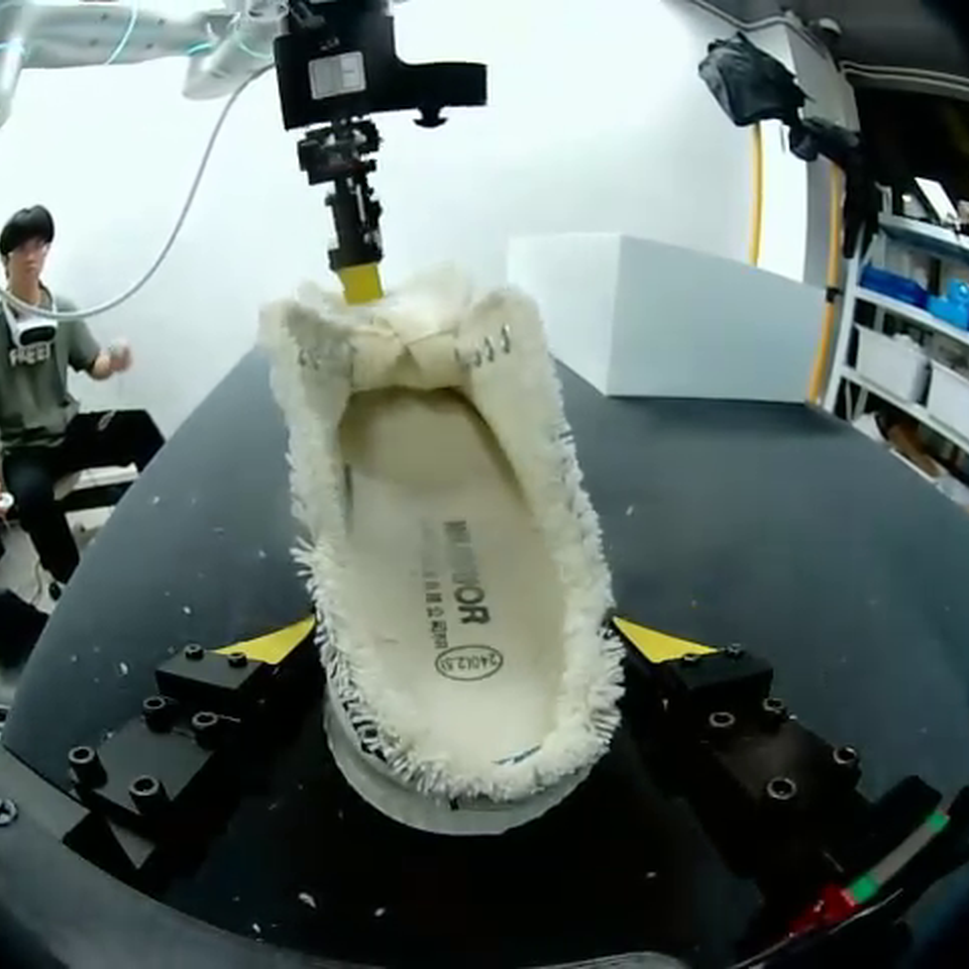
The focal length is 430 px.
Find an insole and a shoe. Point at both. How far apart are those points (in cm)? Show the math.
Insole: pixel (455, 574), depth ≈ 13.5 cm
Shoe: pixel (459, 655), depth ≈ 11.1 cm
Offset across the image ≈ 1.8 cm
Depth offset = 13.5 - 11.1 = 2.4 cm
Distance = √(offset across the image² + depth offset²) = √(1.8² + 2.4²) = 3.0 cm
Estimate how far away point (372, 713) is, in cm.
7.6
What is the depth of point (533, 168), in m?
1.219
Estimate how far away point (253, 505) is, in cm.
20.2
